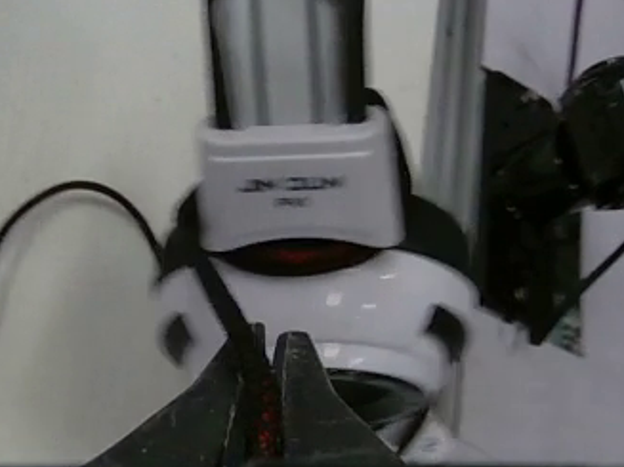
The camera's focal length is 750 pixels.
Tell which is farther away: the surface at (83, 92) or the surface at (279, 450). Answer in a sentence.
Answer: It would be the surface at (83, 92).
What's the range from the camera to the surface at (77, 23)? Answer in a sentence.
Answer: It's 418 mm away.
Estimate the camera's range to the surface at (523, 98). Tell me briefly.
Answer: Roughly 607 mm from the viewpoint.
